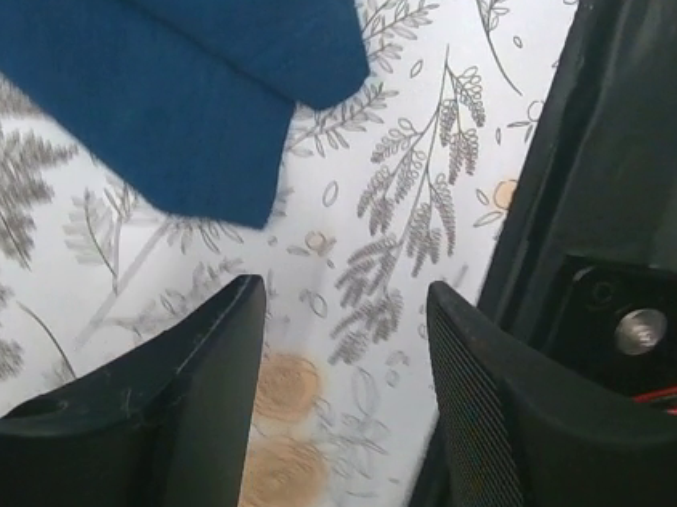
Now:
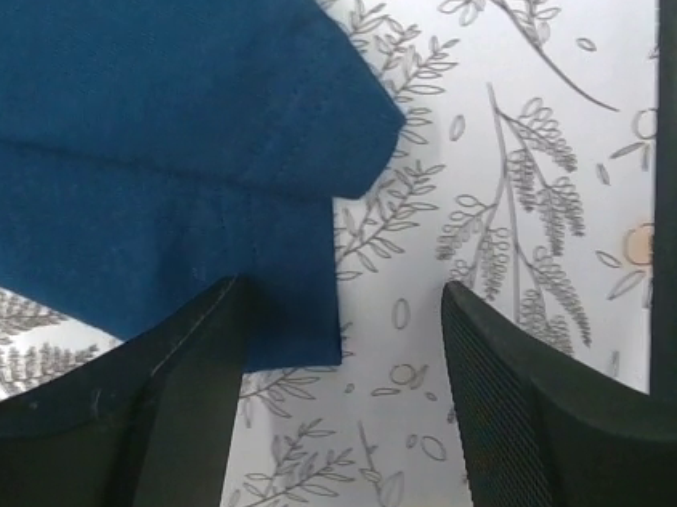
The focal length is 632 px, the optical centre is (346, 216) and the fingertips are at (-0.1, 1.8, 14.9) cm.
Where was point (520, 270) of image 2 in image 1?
[423, 187]
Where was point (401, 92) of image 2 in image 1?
[388, 28]
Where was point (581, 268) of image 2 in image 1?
[463, 198]
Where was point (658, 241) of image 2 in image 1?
[516, 195]
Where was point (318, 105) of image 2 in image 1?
[321, 37]
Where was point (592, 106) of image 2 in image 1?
[507, 86]
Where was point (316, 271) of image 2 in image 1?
[266, 155]
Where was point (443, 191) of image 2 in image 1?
[391, 111]
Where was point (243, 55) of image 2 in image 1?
out of view
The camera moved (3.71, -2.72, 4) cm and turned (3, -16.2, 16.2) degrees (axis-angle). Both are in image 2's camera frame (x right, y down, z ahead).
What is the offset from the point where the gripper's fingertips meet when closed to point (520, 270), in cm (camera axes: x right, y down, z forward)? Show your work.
Match in image 1: (423, 187)
Lens distortion: small
Without the rotation = (423, 187) rotated by (-3, 16.2, -16.2) degrees = (606, 171)
Shift in y = 171 - 270 = -99 px
Pixels from centre = 171 - 216 = -45 px
Depth = (focal length × move down - pixels from centre × move ahead) / shift = (632 × (-2.72) - (-45) × 4) / (-99) = (-1719.04 - (-180)) / (-99) = -1539.04 / (-99) = 15.5 cm
Right of the camera = (x - centre x) × depth / focal length = (520 - 346) × 15.5 / 632 = 4.3 cm
Down from the camera = (y - centre y) × depth / focal length = (270 - 216) × 15.5 / 632 = 1.3 cm
From the fingertips = (right, down, depth) - fingertips = (4.3, 1.3, 15.5) - (-0.1, 1.8, 14.9) = (4.4, -0.5, 0.6) cm
Between the fingers? maybe
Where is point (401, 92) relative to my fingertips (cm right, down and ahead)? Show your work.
Match in image 1: (388, 28)
Lens distortion: small
Without the rotation = (388, 28) rotated by (-3, 16.2, -16.2) degrees = (518, 25)
Shift in x = 518 - 401 = 117 px
Pixels from centre = 518 - 346 = 172 px
Depth = (focal length × move right - pixels from centre × move ahead) / shift = (632 × 3.71 - 172 × 4) / 117 = (2344.72 - 688) / 117 = 1656.72 / 117 = 14.2 cm
Right of the camera = (x - centre x) × depth / focal length = (401 - 346) × 14.2 / 632 = 1.2 cm
Down from the camera = (y - centre y) × depth / focal length = (92 - 216) × 14.2 / 632 = -2.8 cm
From the fingertips = (right, down, depth) - fingertips = (1.2, -2.8, 14.2) - (-0.1, 1.8, 14.9) = (1.3, -4.6, -0.7) cm
Between the fingers? no
